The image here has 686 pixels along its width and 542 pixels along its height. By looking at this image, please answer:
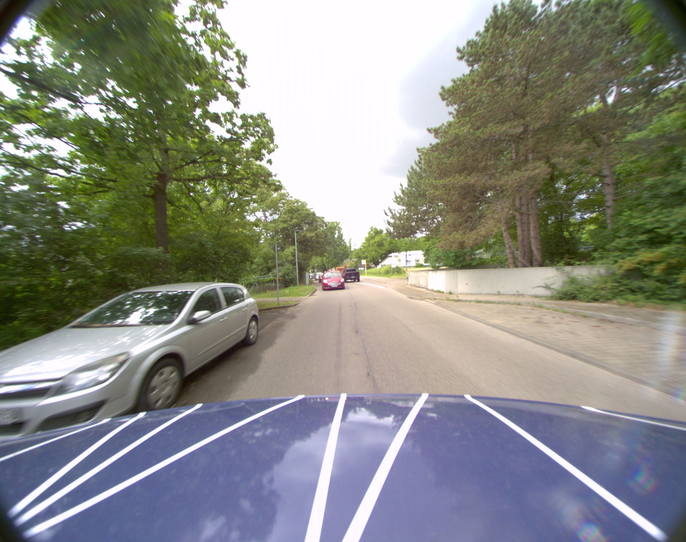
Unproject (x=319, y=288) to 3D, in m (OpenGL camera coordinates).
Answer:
(-2.55, -1.48, -24.50)

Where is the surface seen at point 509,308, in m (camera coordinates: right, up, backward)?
(5.81, -1.23, -8.46)

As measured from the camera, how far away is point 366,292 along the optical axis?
17.4m

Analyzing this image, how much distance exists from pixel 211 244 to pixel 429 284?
1107cm

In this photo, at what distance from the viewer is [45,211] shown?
13.0ft

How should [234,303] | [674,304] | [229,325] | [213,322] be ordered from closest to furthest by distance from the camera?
[213,322]
[229,325]
[234,303]
[674,304]

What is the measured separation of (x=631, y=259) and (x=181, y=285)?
13.7 metres

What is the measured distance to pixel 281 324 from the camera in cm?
789

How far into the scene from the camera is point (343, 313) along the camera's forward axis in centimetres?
939

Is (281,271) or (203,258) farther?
(281,271)

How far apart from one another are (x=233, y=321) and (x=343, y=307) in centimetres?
675

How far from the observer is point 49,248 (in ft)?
14.1

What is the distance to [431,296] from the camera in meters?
12.4

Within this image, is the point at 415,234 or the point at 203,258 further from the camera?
the point at 415,234

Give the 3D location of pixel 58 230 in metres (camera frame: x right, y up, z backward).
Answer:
(-4.84, 0.72, -4.08)

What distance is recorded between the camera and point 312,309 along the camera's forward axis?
10.8 metres

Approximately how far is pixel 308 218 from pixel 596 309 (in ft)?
81.6

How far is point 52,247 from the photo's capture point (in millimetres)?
4268

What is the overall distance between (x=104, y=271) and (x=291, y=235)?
26.1 metres

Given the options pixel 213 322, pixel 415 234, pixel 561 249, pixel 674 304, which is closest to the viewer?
pixel 213 322

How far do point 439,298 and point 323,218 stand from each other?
2761 cm

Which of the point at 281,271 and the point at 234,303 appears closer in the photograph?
the point at 234,303

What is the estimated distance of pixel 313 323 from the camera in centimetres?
797
